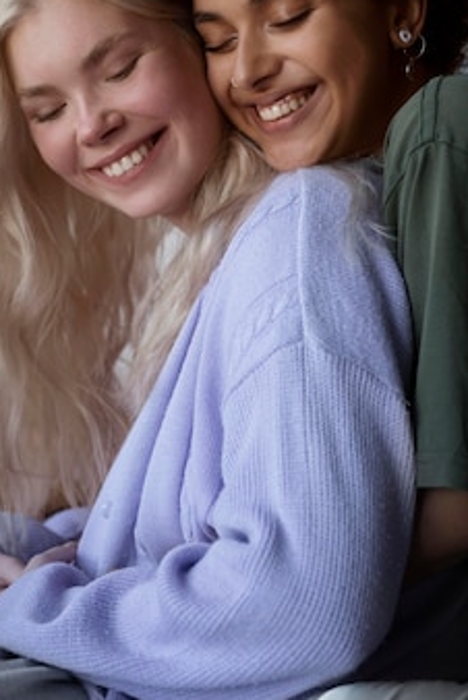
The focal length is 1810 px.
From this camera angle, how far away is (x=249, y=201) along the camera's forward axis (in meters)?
1.85

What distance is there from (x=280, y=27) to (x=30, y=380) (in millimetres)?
589

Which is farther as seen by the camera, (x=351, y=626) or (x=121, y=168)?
(x=121, y=168)

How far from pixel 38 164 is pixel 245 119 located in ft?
1.08

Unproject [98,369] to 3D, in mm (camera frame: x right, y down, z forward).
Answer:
(-167, 24, 2217)

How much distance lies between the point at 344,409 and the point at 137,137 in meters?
0.57

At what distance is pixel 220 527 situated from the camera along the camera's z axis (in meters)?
1.51

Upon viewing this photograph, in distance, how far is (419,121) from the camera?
1.57 metres

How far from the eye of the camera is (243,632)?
1471 mm

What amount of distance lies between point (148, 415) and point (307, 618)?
366 millimetres

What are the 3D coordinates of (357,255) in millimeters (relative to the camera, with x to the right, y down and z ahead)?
(107, -82, 1565)

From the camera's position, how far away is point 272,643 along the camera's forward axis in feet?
4.81

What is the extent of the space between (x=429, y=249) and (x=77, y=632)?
0.45 m

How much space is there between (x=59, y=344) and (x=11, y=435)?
126 millimetres

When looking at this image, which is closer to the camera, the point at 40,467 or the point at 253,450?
the point at 253,450

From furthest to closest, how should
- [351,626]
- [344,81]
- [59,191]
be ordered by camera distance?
[59,191], [344,81], [351,626]

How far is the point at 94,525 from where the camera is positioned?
179 cm

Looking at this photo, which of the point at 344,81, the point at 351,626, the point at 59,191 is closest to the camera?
the point at 351,626

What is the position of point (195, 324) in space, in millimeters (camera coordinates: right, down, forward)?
(-37, -25, 1744)

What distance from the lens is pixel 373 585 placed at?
1.44 metres

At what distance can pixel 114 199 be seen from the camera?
1989mm

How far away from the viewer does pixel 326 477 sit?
144 cm

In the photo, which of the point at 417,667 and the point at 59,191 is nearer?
the point at 417,667
